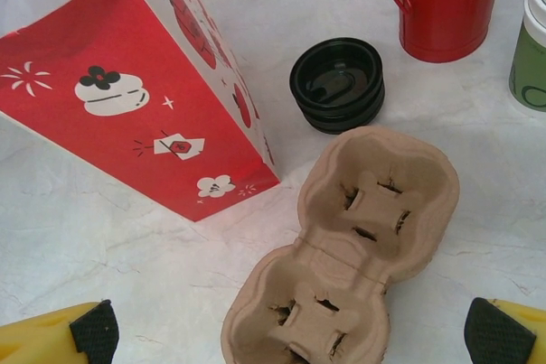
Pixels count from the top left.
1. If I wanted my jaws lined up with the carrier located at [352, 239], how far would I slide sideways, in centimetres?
right 4.6 cm
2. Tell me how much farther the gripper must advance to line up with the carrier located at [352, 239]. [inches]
5.6 in
